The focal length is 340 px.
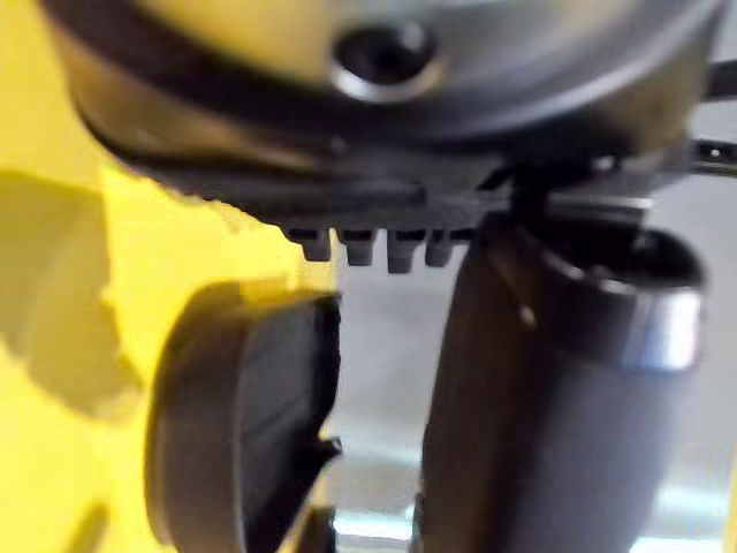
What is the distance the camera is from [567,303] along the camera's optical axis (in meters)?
0.043

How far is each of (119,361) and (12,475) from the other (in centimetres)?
4.6

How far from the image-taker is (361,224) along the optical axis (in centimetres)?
7.7

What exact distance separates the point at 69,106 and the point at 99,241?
0.137ft

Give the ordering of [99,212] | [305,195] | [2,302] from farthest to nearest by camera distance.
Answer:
[99,212] → [2,302] → [305,195]

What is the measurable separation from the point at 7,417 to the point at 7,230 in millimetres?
51

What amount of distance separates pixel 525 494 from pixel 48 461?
138mm

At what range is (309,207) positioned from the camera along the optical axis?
64 millimetres

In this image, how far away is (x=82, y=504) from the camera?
0.118 m

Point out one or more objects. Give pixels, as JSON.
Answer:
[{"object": "housing", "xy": [237, 427]}]

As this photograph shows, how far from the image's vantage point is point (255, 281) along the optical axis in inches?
9.73

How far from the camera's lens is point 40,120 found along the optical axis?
0.305 feet

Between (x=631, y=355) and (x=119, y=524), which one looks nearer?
(x=631, y=355)

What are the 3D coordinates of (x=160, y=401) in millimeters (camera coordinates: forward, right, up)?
(155, -101, -48)

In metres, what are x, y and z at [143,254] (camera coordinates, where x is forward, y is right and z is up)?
(0.138, -0.097, 0.016)

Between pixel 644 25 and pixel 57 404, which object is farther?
pixel 57 404

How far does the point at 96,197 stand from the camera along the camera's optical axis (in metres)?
0.114

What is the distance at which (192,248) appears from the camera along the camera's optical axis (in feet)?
0.557
